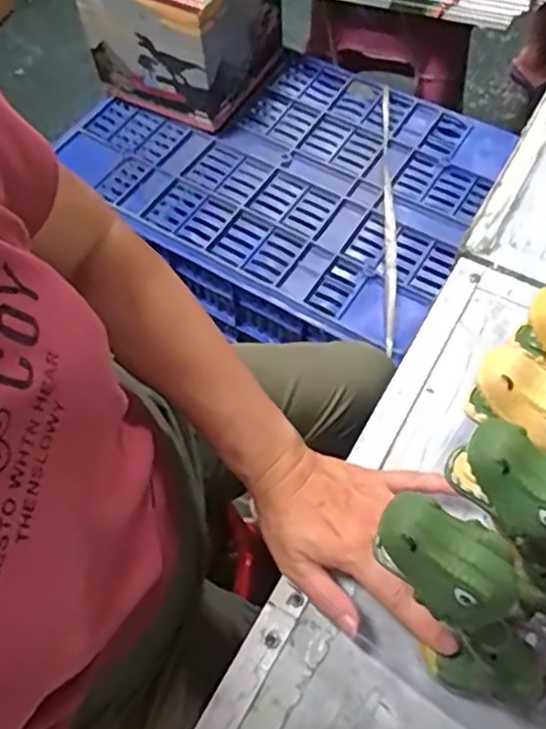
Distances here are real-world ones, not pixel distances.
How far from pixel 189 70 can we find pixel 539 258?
0.58 metres

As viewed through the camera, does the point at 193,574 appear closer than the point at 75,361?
No

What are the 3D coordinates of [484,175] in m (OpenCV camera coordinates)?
(0.315, -0.282, 0.992)

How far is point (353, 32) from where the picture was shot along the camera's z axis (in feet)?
3.75

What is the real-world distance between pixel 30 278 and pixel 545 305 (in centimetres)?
28.4

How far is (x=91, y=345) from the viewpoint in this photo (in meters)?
0.35

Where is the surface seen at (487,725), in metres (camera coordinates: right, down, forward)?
(0.140, 0.235, 0.453)

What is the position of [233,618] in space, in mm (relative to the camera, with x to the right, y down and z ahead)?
(-34, 217, 592)

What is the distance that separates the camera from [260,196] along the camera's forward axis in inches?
39.09

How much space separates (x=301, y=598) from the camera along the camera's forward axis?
1.628 feet

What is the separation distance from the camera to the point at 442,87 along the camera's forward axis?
1228 mm

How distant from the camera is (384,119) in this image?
1059mm

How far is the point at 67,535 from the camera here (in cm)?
33.2

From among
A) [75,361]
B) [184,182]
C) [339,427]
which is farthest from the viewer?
[184,182]

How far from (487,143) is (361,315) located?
0.38m

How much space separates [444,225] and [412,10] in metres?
0.37

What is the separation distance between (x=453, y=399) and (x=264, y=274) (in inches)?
16.39

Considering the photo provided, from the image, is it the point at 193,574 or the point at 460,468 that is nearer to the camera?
the point at 460,468

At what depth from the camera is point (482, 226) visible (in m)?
0.66

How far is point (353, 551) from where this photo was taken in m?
0.47

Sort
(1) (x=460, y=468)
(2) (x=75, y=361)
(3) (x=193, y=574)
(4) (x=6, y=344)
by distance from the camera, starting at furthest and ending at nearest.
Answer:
1. (3) (x=193, y=574)
2. (1) (x=460, y=468)
3. (2) (x=75, y=361)
4. (4) (x=6, y=344)

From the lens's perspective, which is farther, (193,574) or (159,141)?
(159,141)

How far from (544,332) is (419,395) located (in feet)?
0.63
